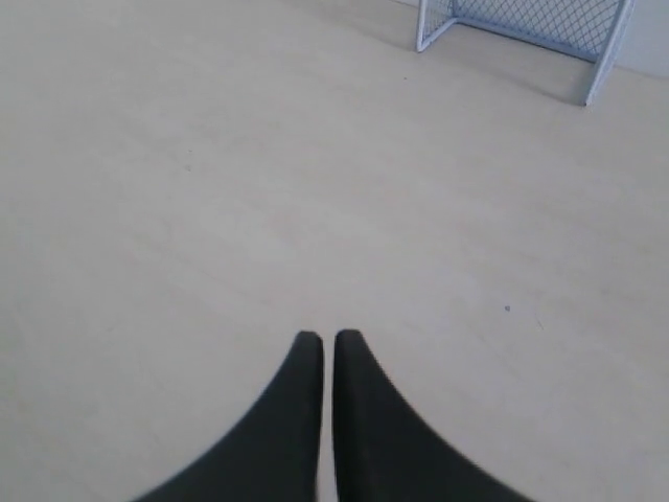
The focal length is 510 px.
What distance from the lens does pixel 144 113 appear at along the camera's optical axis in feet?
1.83

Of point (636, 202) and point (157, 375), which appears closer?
point (157, 375)

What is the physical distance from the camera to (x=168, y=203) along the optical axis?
0.47 meters

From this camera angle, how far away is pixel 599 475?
310mm

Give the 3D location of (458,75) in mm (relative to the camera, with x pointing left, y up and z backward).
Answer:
(-141, 171, -579)

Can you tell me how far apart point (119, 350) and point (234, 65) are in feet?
1.21

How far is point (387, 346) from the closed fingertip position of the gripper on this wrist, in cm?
25.8

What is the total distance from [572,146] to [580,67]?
138mm

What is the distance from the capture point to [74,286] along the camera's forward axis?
1.368ft

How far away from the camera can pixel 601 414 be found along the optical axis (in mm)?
333

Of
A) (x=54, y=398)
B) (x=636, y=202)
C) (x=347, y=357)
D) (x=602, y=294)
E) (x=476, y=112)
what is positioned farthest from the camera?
(x=476, y=112)

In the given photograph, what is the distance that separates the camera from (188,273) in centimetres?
41.9

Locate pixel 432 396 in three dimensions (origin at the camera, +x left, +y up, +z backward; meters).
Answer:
(-0.066, -0.112, -0.345)

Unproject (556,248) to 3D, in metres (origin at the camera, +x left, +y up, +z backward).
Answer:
(-0.181, -0.016, -0.419)

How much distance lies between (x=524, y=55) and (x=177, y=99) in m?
0.40

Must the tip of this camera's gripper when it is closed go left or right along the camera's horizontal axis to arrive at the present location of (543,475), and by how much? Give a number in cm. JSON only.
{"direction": "right", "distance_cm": 12.7}

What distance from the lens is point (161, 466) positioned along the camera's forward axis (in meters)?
0.33

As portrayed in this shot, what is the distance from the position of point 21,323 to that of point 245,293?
0.17 meters

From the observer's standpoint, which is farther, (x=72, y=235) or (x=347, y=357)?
(x=72, y=235)

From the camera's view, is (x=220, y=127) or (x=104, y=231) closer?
(x=104, y=231)

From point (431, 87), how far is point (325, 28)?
17.7cm

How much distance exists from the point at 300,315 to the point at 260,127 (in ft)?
0.76

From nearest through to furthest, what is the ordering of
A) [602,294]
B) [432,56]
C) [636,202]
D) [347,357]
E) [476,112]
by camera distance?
[347,357]
[602,294]
[636,202]
[476,112]
[432,56]

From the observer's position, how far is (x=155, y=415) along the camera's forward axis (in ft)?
1.13

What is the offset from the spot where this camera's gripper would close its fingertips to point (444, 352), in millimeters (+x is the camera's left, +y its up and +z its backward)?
(-80, -56, -245)

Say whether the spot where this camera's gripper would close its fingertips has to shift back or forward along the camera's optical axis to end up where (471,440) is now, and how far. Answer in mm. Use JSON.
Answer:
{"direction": "forward", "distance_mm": 206}

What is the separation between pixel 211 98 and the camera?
0.57m
